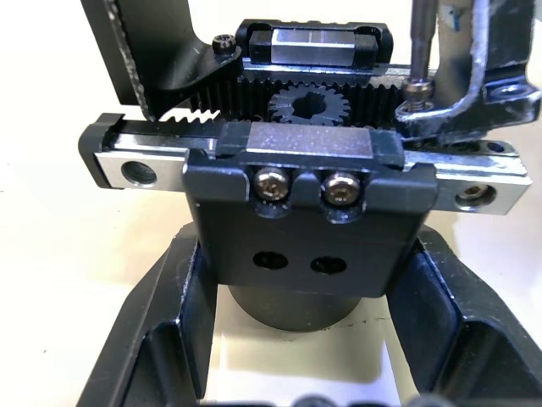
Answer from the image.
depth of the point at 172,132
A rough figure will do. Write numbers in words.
Six centimetres

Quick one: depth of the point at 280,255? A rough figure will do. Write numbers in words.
Six centimetres

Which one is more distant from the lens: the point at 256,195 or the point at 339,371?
The point at 339,371

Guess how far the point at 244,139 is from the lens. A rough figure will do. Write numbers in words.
Six centimetres

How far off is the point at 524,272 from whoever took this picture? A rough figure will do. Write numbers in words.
Eleven centimetres

